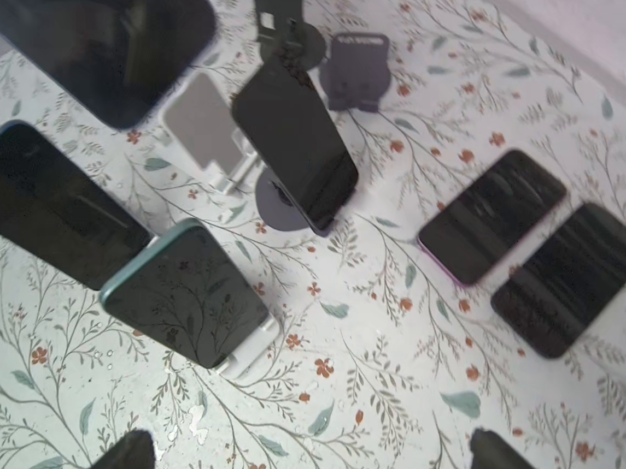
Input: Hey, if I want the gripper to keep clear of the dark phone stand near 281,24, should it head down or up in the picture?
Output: down
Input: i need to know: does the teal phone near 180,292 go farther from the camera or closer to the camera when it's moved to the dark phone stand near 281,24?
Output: farther
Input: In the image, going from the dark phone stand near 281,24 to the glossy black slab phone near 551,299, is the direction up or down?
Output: down
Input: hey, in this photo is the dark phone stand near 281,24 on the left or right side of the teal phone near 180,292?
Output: right
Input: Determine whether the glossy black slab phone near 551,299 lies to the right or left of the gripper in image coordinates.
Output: right
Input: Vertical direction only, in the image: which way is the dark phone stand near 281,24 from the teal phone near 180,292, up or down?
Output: up
